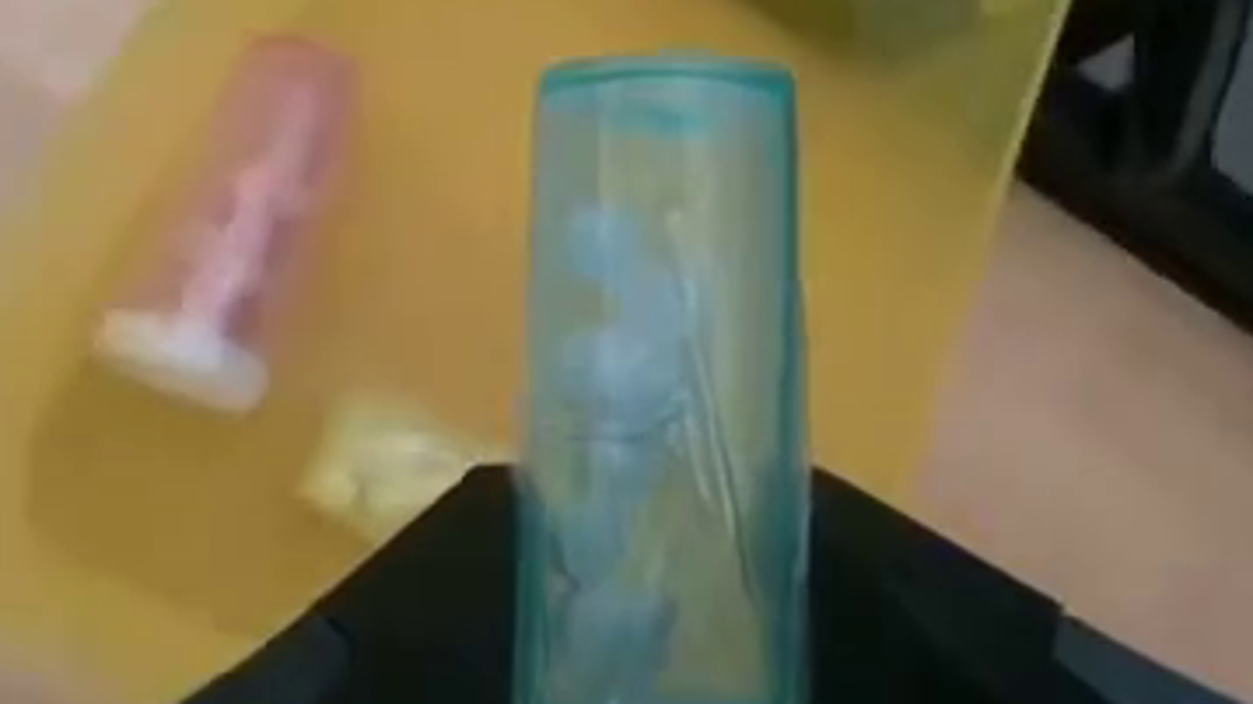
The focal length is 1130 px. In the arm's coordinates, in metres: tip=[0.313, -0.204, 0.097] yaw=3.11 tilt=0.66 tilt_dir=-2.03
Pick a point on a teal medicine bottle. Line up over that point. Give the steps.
Teal medicine bottle: pixel (659, 320)
Going straight down, the gripper lands at: (649, 541)
Error right in the picture ≈ -0.010 m
Error up in the picture ≈ 0.016 m
Picture right, in the arm's axes = (cos(yaw), sin(yaw)) = (cos(3.11), sin(3.11)) = (-1.000, 0.032)
Picture up, in the arm's axes = (-sin(yaw), cos(yaw)) = (-0.032, -1.000)
Move = error right · picture right + error up · picture up = -0.010 · (-1.000, 0.032) + 0.016 · (-0.032, -1.000) = (0.009, -0.016) m
Target = tip + move = (0.313, -0.204) + (0.009, -0.016) = (0.322, -0.220) m
Length of the move = √(0.009² + (-0.016)²) = 0.018 m
Lined up to begin with (within 0.02 m)? 0.018 < 0.02, so yes
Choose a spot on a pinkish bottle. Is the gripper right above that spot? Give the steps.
Pinkish bottle: pixel (232, 229)
Going straight down, the gripper lands at: (649, 541)
Error right in the picture ≈ -0.038 m
Error up in the picture ≈ 0.056 m
Picture right, in the arm's axes = (cos(yaw), sin(yaw)) = (cos(3.11), sin(3.11)) = (-1.000, 0.032)
Picture up, in the arm's axes = (-sin(yaw), cos(yaw)) = (-0.032, -1.000)
Move = error right · picture right + error up · picture up = -0.038 · (-1.000, 0.032) + 0.056 · (-0.032, -1.000) = (0.036, -0.057) m
Target = tip + move = (0.313, -0.204) + (0.036, -0.057) = (0.349, -0.261) m
Length of the move = √(0.036² + (-0.057)²) = 0.067 m
Lined up (within 0.02 m)? 0.067 ≥ 0.02, so no
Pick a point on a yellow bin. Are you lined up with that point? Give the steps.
Yellow bin: pixel (474, 106)
Going straight down, the gripper lands at: (649, 541)
Error right in the picture ≈ 0.007 m, after correcting for the viewing angle (in raw pixels, the point is left of the landing spot)
Error up in the picture ≈ 0.092 m
Picture right, in the arm's axes = (cos(yaw), sin(yaw)) = (cos(3.11), sin(3.11)) = (-1.000, 0.032)
Picture up, in the arm's axes = (-sin(yaw), cos(yaw)) = (-0.032, -1.000)
Move = error right · picture right + error up · picture up = 0.007 · (-1.000, 0.032) + 0.092 · (-0.032, -1.000) = (-0.010, -0.092) m
Target = tip + move = (0.313, -0.204) + (-0.010, -0.092) = (0.303, -0.296) m
Length of the move = √((-0.010)² + (-0.092)²) = 0.093 m
Lined up (within 0.02 m)? 0.093 ≥ 0.02, so no
